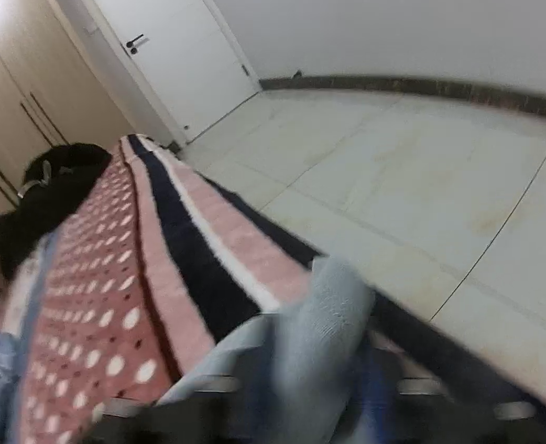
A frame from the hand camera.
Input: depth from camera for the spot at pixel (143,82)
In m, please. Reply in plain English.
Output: Estimated at 2.19 m.
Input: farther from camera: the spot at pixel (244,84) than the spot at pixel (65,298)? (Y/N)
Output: Y.
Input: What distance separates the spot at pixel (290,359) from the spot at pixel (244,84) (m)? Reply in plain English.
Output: About 2.82 m, straight-line.
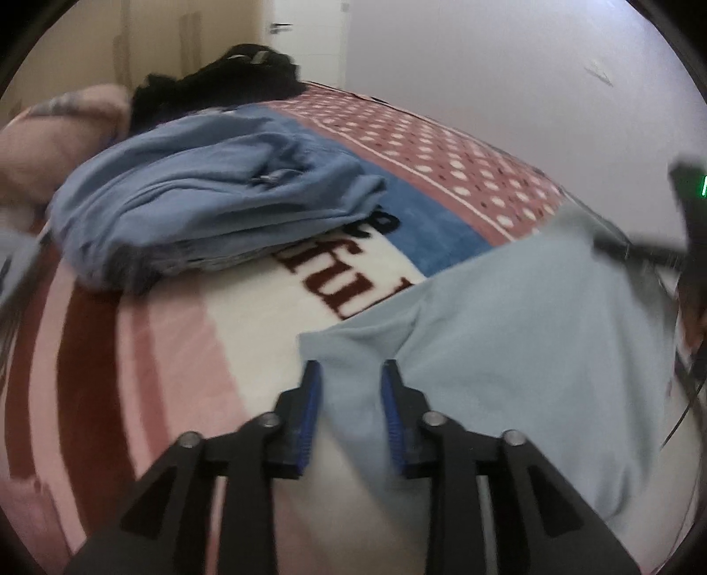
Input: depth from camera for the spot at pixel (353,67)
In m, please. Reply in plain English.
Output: Estimated at 1.91 m.
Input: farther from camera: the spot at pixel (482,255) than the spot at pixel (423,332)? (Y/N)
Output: Y.
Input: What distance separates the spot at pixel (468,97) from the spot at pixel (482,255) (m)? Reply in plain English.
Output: About 1.83 m, straight-line.
